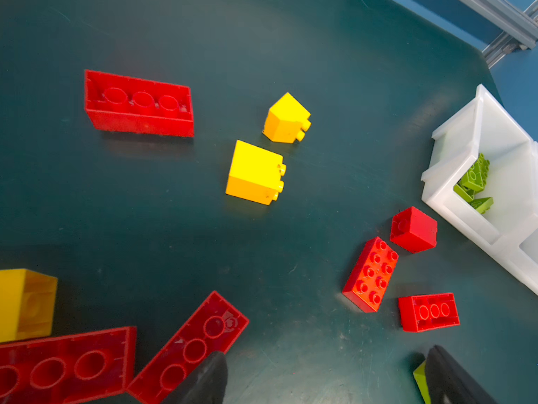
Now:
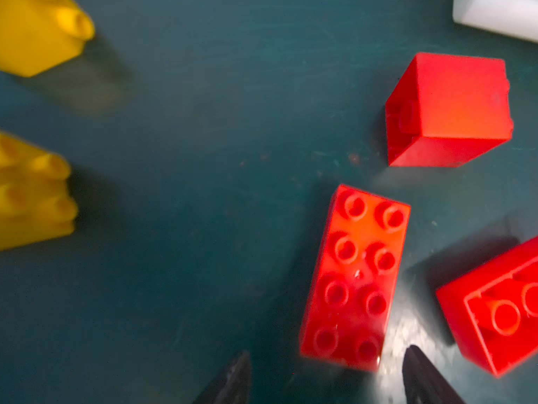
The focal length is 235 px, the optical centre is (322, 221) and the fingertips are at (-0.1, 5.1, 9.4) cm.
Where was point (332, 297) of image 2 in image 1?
[369, 273]
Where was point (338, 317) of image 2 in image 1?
[369, 282]
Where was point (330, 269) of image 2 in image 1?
[370, 263]
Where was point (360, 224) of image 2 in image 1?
[382, 252]
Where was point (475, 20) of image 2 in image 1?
[430, 204]
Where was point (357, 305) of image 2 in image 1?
[376, 281]
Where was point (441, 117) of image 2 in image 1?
[415, 228]
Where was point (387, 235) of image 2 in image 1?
[390, 260]
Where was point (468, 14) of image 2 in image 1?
[428, 201]
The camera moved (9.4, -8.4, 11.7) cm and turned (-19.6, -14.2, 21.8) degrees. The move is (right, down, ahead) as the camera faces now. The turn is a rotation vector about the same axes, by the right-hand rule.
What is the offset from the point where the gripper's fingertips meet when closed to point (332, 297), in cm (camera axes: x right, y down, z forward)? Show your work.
In image 1: (369, 273)
Lens distortion: small
With the camera's turn undone = (369, 273) rotated by (19.6, 14.2, -21.8) degrees = (435, 159)
Shift in y = 159 - 297 = -138 px
Pixels from centre = 159 - 221 = -62 px
Depth = (focal length * move down - pixels from centre * move ahead) / shift = (235 * (-8.4) - (-62) * 11.7) / (-138) = (-1974 - (-725.4)) / (-138) = -1248.6 / (-138) = 9.0 cm
Right of the camera ≈ 0.4 cm
Down from the camera ≈ 2.7 cm
Offset = (right, down, depth) - fingertips = (0.4, 2.7, 9.0) - (-0.1, 5.1, 9.4) = (0.5, -2.4, -0.4) cm
Between the fingers? no
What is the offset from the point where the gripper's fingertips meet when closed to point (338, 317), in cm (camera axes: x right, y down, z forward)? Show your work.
In image 1: (369, 282)
Lens distortion: small
With the camera's turn undone = (369, 282) rotated by (19.6, 14.2, -21.8) degrees = (438, 168)
Shift in y = 168 - 317 = -149 px
Pixels from centre = 168 - 221 = -53 px
Depth = (focal length * move down - pixels from centre * move ahead) / shift = (235 * (-8.4) - (-53) * 11.7) / (-149) = (-1974 - (-620.1)) / (-149) = -1353.9 / (-149) = 9.1 cm
Right of the camera ≈ 0.6 cm
Down from the camera ≈ 3.4 cm
Offset = (right, down, depth) - fingertips = (0.6, 3.4, 9.1) - (-0.1, 5.1, 9.4) = (0.7, -1.7, -0.3) cm
Between the fingers? maybe
